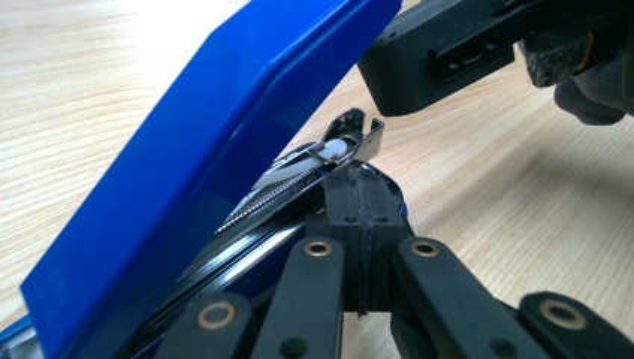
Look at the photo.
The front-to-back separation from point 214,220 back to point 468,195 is 8.7 cm.
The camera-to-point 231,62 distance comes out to 6.8 cm.
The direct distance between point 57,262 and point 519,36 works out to 11.7 cm.
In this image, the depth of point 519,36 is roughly 8.2 cm.
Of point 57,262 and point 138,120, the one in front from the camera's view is point 57,262.
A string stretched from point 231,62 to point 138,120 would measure 14.0 cm.
